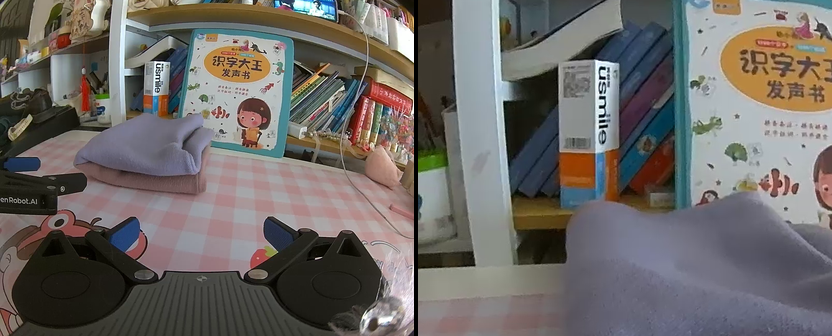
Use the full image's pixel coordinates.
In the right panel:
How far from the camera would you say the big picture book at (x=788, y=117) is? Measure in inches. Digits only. 17.0
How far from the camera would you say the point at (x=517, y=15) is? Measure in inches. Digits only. 25.6
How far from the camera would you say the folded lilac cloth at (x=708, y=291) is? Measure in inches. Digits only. 8.2
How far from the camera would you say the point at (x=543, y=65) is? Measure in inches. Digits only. 17.5
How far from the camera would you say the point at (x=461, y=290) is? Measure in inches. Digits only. 14.6
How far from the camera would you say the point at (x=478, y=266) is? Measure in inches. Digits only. 16.8
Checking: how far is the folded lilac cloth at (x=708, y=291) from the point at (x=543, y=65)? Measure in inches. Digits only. 12.1
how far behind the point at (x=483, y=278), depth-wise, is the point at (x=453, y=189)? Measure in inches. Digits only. 3.9
